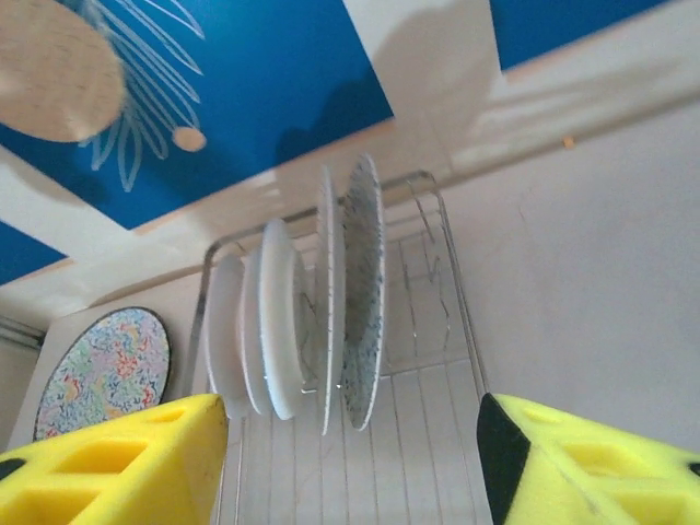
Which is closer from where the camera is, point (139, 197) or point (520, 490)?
point (520, 490)

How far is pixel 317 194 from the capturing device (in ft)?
1.96

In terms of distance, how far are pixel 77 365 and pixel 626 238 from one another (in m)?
0.79

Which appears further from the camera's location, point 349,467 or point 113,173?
point 113,173

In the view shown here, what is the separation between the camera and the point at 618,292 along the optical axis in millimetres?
426

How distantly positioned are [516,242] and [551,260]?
0.148ft

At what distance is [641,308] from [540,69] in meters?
0.27

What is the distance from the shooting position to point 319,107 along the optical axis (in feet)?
1.58

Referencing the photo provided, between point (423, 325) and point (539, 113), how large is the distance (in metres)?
0.29

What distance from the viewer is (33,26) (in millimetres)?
385

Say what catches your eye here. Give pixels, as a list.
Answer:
- speckled grey plate [361, 294]

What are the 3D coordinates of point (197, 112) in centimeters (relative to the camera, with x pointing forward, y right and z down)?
(47.3, -16.6, -16.6)

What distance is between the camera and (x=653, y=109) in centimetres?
51.5

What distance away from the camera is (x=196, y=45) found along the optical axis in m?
0.41

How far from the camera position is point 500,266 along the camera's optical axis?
1.616ft

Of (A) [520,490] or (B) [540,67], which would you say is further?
(B) [540,67]

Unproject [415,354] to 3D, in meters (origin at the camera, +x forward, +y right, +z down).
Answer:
(0.475, 0.074, 0.102)

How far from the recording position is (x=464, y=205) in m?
0.56
